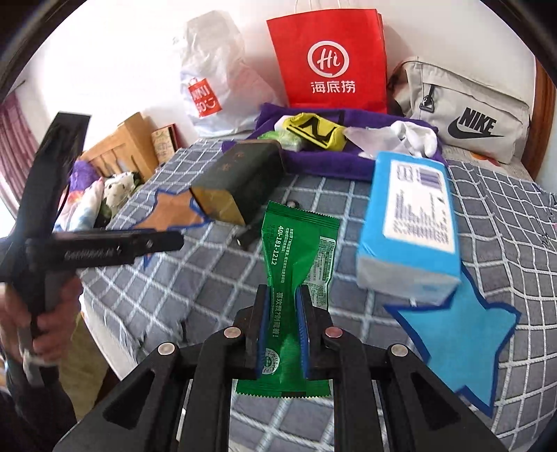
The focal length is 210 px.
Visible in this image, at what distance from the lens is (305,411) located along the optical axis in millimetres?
128

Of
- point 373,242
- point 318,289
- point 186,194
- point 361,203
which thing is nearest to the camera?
point 318,289

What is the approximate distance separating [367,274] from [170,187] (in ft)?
1.281

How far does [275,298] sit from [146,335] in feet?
0.615

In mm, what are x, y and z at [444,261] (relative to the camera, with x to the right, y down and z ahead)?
(121, 19, 128)

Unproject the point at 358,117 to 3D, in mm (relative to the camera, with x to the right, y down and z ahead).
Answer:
(155, -247, 377)

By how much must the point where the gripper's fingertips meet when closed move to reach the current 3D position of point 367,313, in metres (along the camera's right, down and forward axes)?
(0.073, 0.031, 0.041)

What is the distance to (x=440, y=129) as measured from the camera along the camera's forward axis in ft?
1.008

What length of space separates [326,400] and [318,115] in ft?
1.387

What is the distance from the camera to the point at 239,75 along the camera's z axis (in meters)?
0.358

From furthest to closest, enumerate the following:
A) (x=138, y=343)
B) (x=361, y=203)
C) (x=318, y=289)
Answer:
(x=361, y=203) > (x=138, y=343) > (x=318, y=289)

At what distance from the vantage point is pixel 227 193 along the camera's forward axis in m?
0.230

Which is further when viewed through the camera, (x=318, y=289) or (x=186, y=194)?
(x=186, y=194)

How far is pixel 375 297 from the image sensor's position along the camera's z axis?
0.179 m

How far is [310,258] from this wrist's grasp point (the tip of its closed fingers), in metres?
0.028

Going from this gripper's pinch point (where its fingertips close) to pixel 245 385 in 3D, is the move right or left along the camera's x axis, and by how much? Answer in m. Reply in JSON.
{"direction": "left", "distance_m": 0.021}

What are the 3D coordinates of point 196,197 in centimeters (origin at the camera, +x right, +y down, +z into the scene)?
(-11.7, -5.3, 27.0)

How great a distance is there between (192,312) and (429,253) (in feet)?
0.750

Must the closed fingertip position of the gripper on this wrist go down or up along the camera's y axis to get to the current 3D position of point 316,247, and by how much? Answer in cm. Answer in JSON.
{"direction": "up", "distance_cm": 3.0}

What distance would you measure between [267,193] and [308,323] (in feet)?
0.757

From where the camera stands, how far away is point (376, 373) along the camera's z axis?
0.061 metres

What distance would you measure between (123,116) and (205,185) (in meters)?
1.068

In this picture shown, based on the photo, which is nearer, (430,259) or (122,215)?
(430,259)

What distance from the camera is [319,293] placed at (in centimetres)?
12.6

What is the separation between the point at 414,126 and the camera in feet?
0.854

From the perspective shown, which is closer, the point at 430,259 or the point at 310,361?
the point at 310,361

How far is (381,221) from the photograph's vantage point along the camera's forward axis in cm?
16.3
